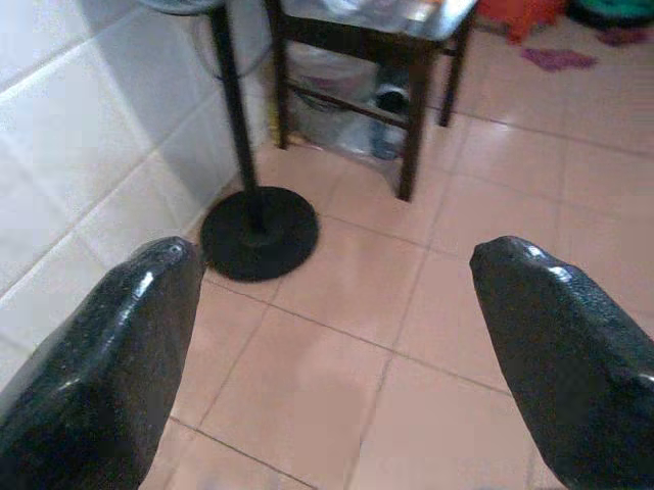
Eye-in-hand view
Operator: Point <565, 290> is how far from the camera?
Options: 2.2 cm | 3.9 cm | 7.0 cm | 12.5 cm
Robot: 7.0 cm
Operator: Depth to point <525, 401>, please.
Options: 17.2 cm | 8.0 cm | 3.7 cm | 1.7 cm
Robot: 8.0 cm
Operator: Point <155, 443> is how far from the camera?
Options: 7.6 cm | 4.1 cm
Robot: 7.6 cm
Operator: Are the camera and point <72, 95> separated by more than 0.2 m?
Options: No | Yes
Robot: Yes
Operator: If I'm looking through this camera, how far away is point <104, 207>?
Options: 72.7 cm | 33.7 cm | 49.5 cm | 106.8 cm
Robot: 72.7 cm
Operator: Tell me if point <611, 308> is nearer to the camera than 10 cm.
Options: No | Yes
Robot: Yes
